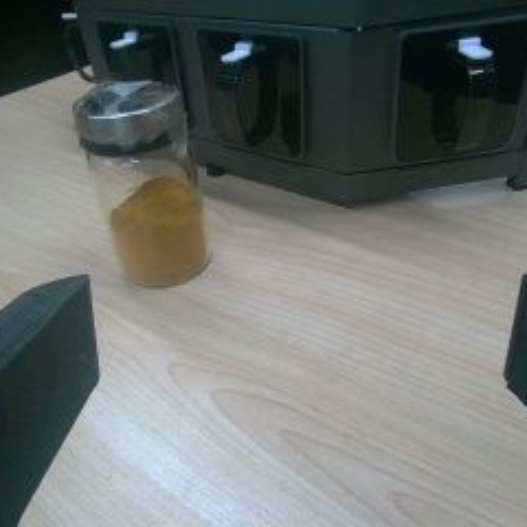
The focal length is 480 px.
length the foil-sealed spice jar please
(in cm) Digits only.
11.5
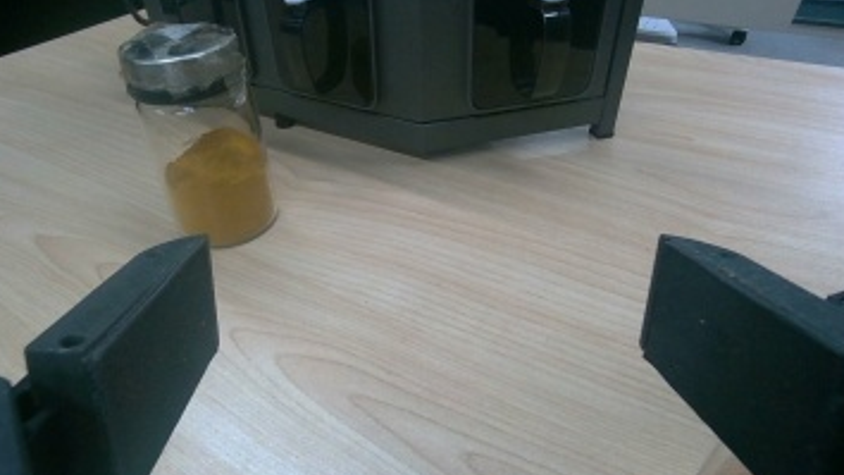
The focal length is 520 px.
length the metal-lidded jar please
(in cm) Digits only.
11.6
